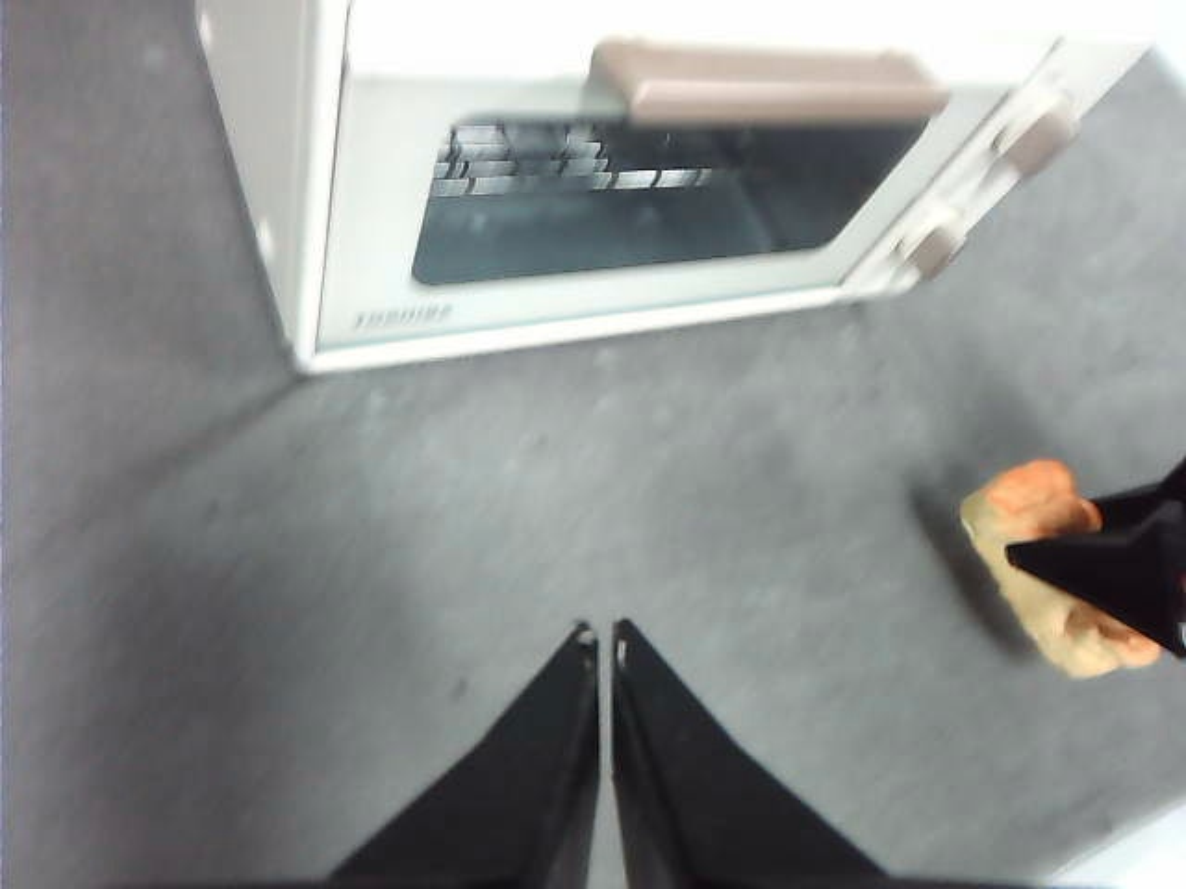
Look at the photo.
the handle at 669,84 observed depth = 25 centimetres
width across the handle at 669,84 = 2 centimetres
